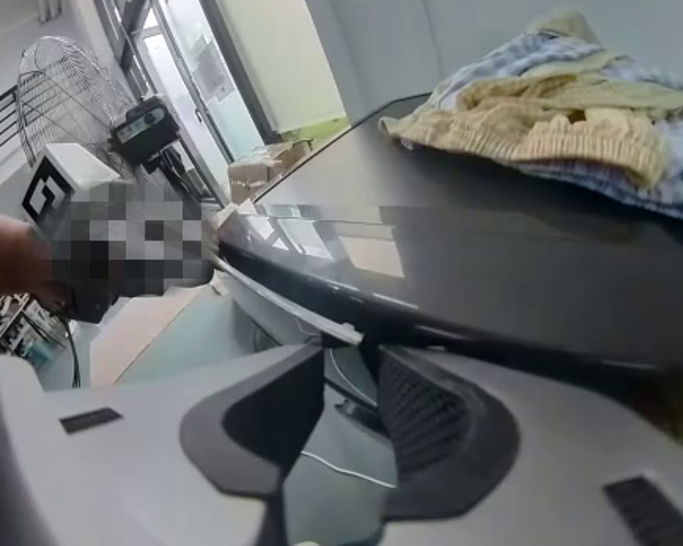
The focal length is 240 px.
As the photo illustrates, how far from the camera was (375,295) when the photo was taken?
107mm

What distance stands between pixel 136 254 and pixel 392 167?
0.226 metres

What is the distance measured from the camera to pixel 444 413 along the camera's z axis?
0.229ft

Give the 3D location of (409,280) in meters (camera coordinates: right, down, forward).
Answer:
(0.031, 0.004, 0.106)

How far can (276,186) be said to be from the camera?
0.836 ft

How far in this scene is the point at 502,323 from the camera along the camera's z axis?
0.070 m

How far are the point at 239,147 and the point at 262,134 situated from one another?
468 millimetres

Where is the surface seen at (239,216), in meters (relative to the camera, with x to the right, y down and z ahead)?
(-0.100, -0.053, 0.217)

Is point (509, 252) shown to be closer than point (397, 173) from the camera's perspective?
Yes

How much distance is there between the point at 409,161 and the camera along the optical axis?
0.175 meters

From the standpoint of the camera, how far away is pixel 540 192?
0.098 m

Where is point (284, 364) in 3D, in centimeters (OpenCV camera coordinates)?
(-2.2, 3.5, 8.9)

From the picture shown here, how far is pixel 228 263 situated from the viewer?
0.610 ft

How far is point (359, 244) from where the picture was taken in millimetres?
127

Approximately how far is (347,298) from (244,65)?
1854 mm

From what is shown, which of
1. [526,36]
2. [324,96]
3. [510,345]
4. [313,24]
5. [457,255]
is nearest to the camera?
[510,345]

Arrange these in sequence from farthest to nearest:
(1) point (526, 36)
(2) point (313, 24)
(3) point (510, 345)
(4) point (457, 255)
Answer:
(2) point (313, 24)
(1) point (526, 36)
(4) point (457, 255)
(3) point (510, 345)

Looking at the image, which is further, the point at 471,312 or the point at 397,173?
the point at 397,173

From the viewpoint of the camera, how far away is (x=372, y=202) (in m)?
0.144

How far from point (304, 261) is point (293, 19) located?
1.436 m

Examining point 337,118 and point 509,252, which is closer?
point 509,252

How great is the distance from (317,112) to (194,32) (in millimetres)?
1311

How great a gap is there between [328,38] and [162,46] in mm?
2418
